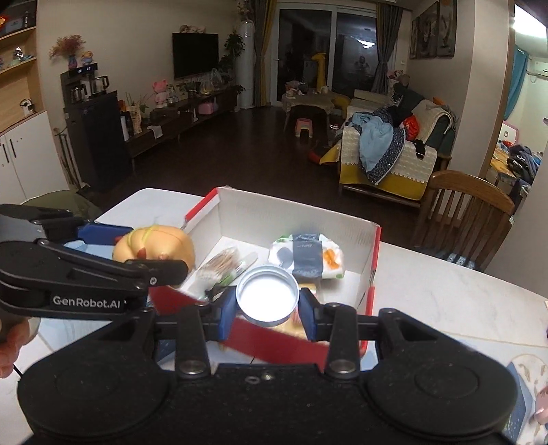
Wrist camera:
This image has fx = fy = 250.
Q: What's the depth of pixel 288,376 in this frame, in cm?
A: 5.4 cm
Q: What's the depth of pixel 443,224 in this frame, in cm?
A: 88.7 cm
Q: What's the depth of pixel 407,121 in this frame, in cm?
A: 160.5 cm
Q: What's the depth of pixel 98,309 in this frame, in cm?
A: 9.4 cm
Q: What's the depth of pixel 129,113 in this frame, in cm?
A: 212.6 cm
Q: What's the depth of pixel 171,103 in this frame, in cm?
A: 283.1 cm
